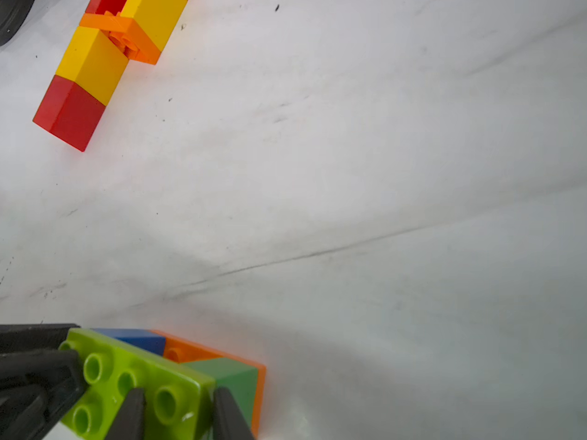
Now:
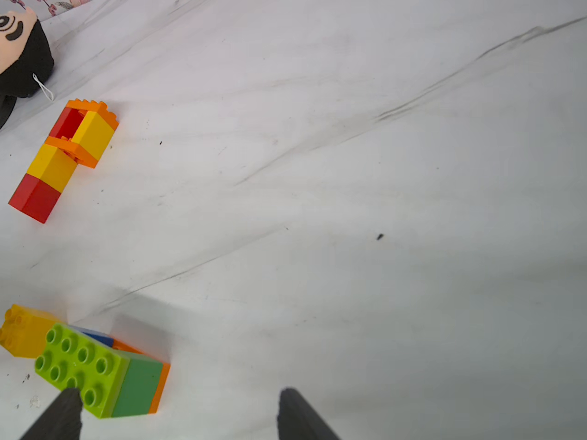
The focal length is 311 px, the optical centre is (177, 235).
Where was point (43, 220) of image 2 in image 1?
[81, 147]
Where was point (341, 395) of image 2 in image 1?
out of view
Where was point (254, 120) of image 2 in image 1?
out of view
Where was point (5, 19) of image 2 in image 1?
out of view
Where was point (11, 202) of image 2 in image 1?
[36, 120]
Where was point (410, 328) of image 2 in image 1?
out of view
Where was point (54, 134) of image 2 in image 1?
[93, 10]
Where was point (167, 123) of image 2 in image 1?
out of view
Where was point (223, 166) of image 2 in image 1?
[430, 37]
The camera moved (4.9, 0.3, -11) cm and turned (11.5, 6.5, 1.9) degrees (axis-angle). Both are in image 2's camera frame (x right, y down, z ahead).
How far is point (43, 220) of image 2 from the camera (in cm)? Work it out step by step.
Match in image 1: (81, 147)
Lens distortion: small, but non-square pixels can throw off triangulation
Estimated depth ≈ 35.3 cm
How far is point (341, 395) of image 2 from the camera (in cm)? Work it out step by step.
Match in image 1: out of view, so can't triangulate
Estimated depth ≈ 16.9 cm
